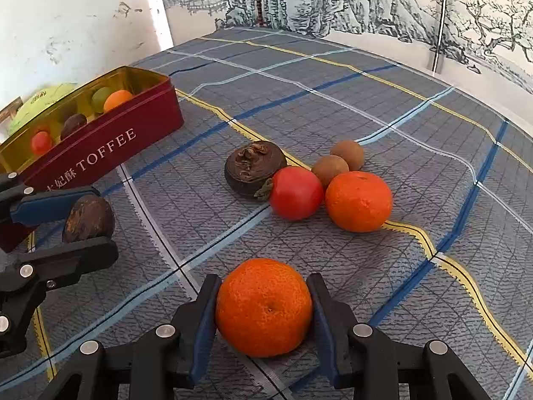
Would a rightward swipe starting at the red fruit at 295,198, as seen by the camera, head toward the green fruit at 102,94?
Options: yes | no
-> no
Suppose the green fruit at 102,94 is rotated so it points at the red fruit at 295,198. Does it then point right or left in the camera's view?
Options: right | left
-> right
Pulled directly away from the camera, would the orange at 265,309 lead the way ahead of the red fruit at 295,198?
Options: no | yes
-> no
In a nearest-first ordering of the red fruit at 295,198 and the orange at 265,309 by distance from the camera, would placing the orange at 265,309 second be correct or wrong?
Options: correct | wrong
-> wrong
